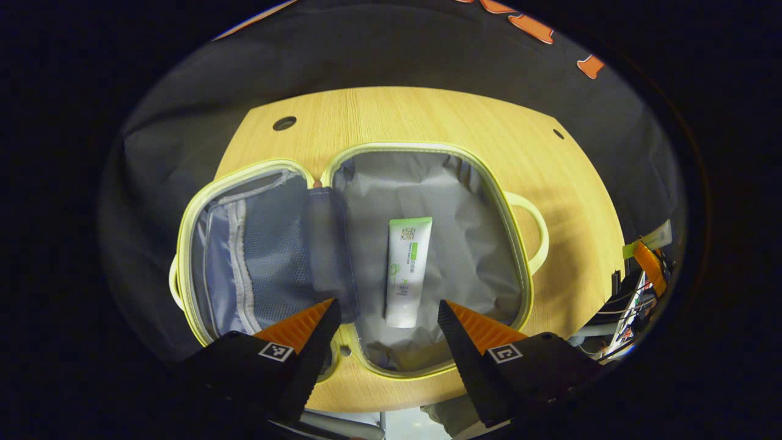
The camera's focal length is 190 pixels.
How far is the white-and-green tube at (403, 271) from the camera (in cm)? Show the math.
Physical size ~ 4.3 cm
Edges: (387, 271), (424, 273)
Apparent size = sqrt((424 - 387)**2 + (273 - 271)**2) = 37 px
Distance = focal length * physical size / apparent size = 190 * 4.3 / 37 = 22.1 cm
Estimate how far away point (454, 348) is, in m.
0.097
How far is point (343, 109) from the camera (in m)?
0.384
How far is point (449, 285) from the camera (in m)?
0.251
